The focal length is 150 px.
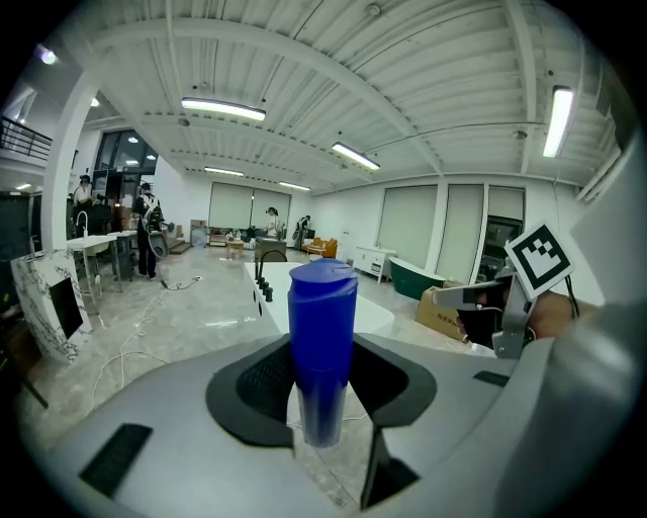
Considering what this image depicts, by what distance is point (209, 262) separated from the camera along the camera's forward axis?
320.9 centimetres

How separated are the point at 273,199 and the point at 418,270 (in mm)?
5199

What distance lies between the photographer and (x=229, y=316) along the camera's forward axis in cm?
150.1

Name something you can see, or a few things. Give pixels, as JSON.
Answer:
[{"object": "blue bottle", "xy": [321, 355]}]

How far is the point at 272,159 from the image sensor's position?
12.262 feet

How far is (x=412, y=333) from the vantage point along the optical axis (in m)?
1.643

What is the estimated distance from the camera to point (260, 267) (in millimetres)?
1114

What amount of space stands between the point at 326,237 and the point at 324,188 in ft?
6.369

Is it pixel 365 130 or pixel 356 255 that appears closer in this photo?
pixel 365 130

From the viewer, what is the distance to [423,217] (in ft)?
10.468

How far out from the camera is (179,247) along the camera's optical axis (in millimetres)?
3824

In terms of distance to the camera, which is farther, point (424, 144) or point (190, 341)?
point (424, 144)

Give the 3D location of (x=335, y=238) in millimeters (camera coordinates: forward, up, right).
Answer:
(5730, 899, 532)

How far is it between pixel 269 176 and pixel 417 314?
18.905ft

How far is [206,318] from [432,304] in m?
2.739

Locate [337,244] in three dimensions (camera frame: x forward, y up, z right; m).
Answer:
(5.634, 0.655, 0.597)

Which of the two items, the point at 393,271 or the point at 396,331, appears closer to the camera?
the point at 396,331

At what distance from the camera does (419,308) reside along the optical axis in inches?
74.53
